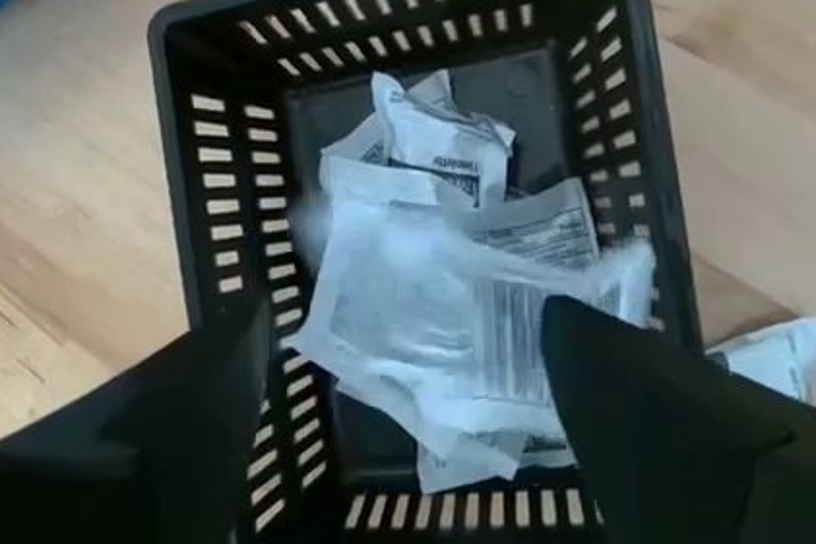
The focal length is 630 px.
[INFO] TCP correction for the black basket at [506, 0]: 28 mm to the right, then 53 mm up
[INFO] remaining fingertip advance to the black basket: 71 mm
